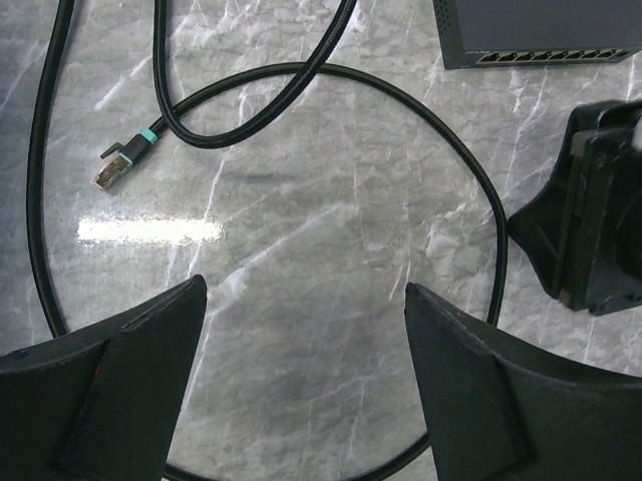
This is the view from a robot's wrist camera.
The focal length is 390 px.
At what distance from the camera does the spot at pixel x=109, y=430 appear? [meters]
The depth is 0.08 meters.
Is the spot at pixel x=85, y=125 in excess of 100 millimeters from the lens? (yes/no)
Yes.
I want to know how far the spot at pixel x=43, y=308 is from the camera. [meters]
That's 0.21 meters.
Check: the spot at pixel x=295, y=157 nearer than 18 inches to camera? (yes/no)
Yes.
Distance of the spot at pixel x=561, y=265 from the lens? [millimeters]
The camera is 199 millimeters from the spot at pixel x=561, y=265.
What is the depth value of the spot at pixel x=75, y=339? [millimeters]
Somewhere near 88 millimeters.
